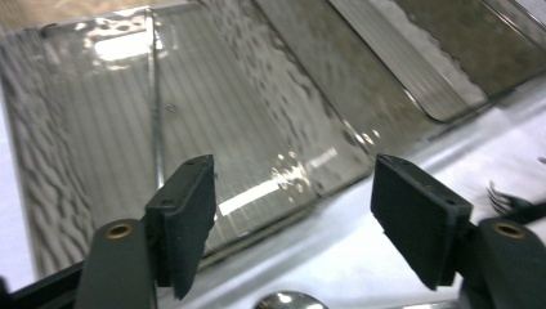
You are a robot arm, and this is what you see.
the spot at (81, 156) distance from viewpoint (inches): 7.9
lens-to-spot at (323, 272) distance (inches): 7.6
depth to the spot at (453, 58) (inches): 11.4
nearer item, the spot at (492, 183) vs the spot at (406, 77): spot at (492, 183)
camera range to the spot at (320, 57) (inches): 9.5
distance from camera to the spot at (34, 44) (inches): 8.4
